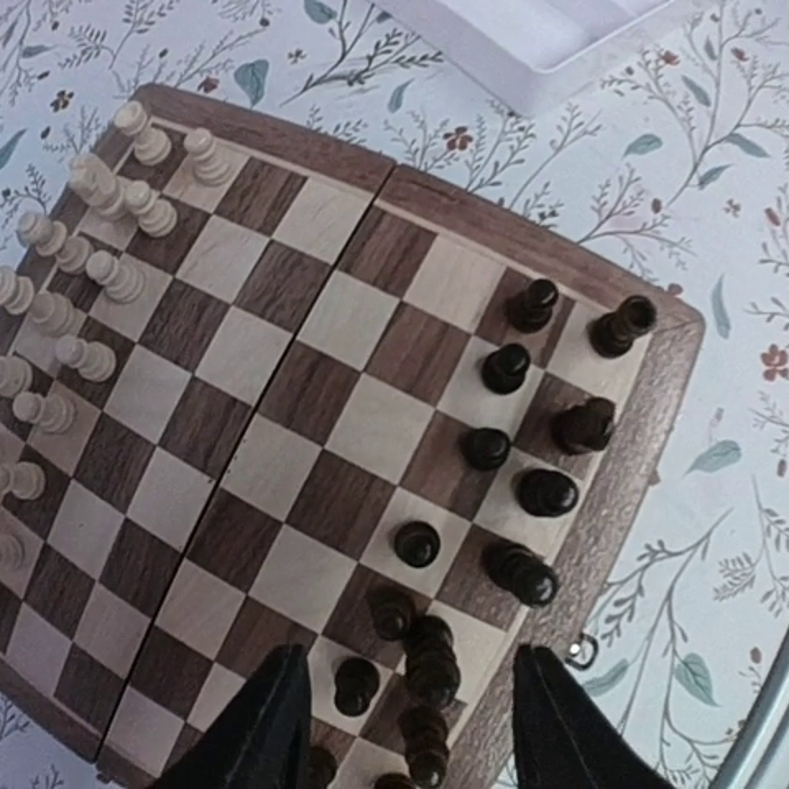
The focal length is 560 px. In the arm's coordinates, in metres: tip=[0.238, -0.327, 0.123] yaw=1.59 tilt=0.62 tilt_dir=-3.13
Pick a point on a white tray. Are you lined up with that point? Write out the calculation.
White tray: at (525, 66)
Spot straight below the gripper: (412, 583)
Offset right in the picture ≈ 0.051 m
Offset up in the picture ≈ 0.210 m
Picture right, in the arm's axes = (cos(yaw), sin(yaw)) = (cos(1.59), sin(1.59)) = (-0.019, 1.000)
Picture up, in the arm's axes = (-sin(yaw), cos(yaw)) = (-1.000, -0.019)
Move = offset right × picture right + offset up × picture up = 0.051 × (-0.019, 1.000) + 0.210 × (-1.000, -0.019) = (-0.211, 0.047) m
Target = tip + move = (0.238, -0.327) + (-0.211, 0.047) = (0.027, -0.280) m
Distance to move = √((-0.211)² + 0.047²) = 0.216 m
Lined up (within 0.02 m)? 0.216 ≥ 0.02, so no
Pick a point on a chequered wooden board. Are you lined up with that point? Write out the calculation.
Chequered wooden board: at (280, 418)
Spot straight below the gripper: (412, 583)
Offset right in the picture ≈ -0.047 m
Offset up in the picture ≈ 0.059 m
Picture right, in the arm's axes = (cos(yaw), sin(yaw)) = (cos(1.59), sin(1.59)) = (-0.019, 1.000)
Picture up, in the arm's axes = (-sin(yaw), cos(yaw)) = (-1.000, -0.019)
Move = offset right × picture right + offset up × picture up = -0.047 × (-0.019, 1.000) + 0.059 × (-1.000, -0.019) = (-0.058, -0.048) m
Target = tip + move = (0.238, -0.327) + (-0.058, -0.048) = (0.180, -0.375) m
Distance to move = √((-0.058)² + (-0.048)²) = 0.075 m
Lined up (within 0.02 m)? 0.075 ≥ 0.02, so no
